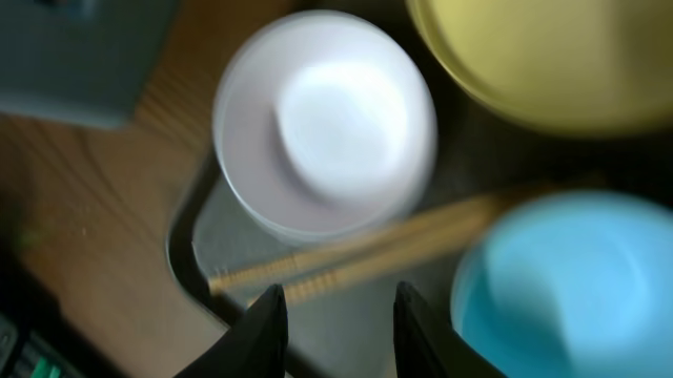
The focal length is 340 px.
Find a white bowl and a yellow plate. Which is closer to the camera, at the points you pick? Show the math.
White bowl: pixel (326, 127), depth ~ 21.9 cm
Yellow plate: pixel (562, 61), depth ~ 18.9 cm
Comparison: 18.9 < 21.9
Closer to the camera: yellow plate
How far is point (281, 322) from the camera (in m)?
0.089
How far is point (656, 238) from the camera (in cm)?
16.9
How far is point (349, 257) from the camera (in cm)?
23.0
